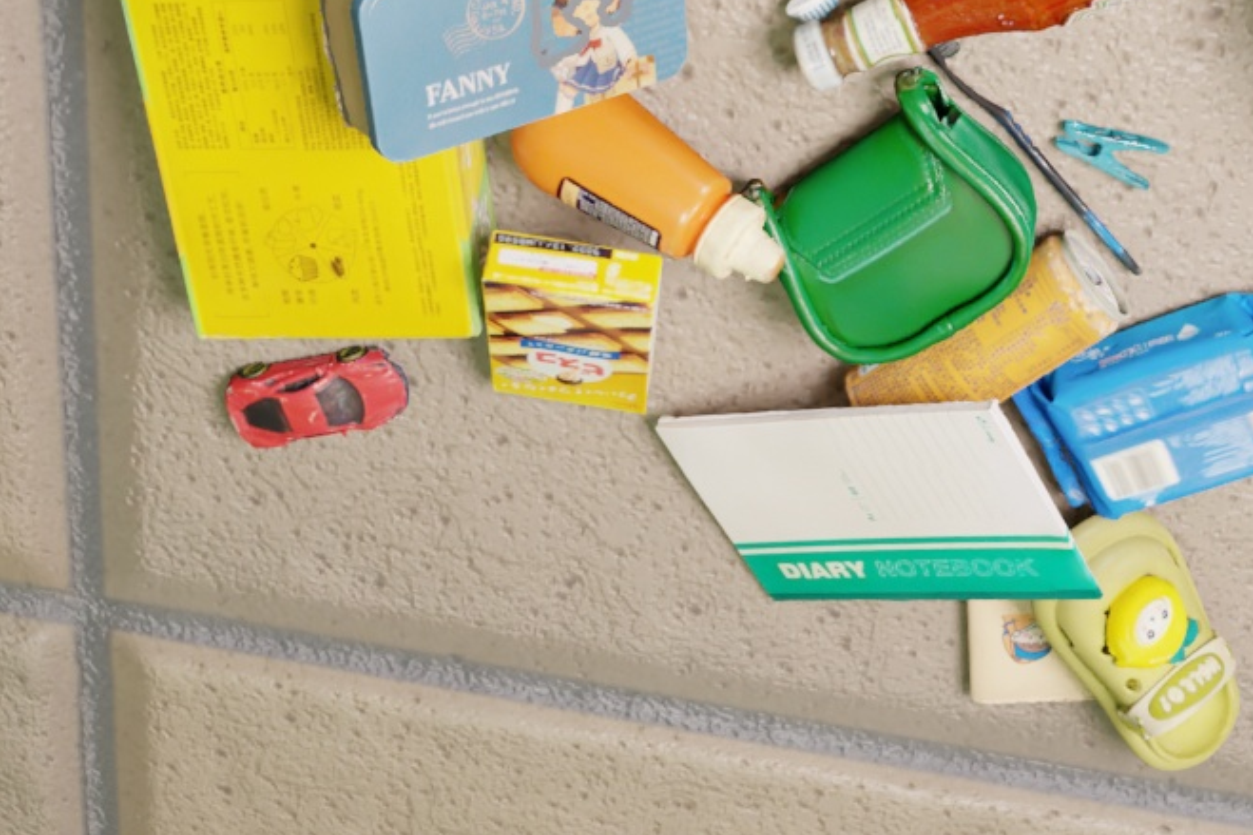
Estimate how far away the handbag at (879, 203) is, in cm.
87.9
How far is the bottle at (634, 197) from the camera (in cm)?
86.5
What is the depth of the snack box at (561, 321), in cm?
91.4
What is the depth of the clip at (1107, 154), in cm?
87.7
